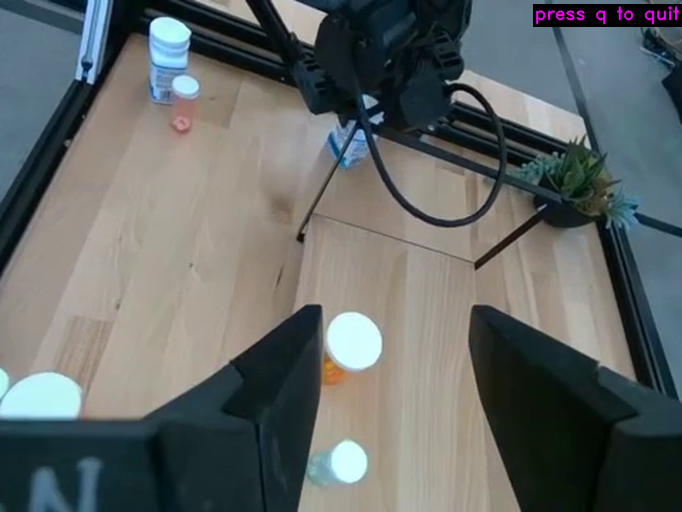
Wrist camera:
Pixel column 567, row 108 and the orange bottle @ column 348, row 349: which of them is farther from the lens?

pixel column 567, row 108

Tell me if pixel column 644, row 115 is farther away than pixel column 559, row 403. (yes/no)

yes

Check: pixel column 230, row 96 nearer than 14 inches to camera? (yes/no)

no

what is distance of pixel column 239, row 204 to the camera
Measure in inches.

approximately 20.1 inches

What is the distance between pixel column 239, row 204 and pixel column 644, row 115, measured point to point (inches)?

approximately 127.3 inches

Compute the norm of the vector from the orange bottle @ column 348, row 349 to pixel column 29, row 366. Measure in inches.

approximately 10.1 inches

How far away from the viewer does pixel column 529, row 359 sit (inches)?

approximately 3.1 inches

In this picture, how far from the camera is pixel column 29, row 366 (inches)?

approximately 14.6 inches

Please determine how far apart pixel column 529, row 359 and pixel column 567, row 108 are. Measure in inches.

approximately 115.5 inches

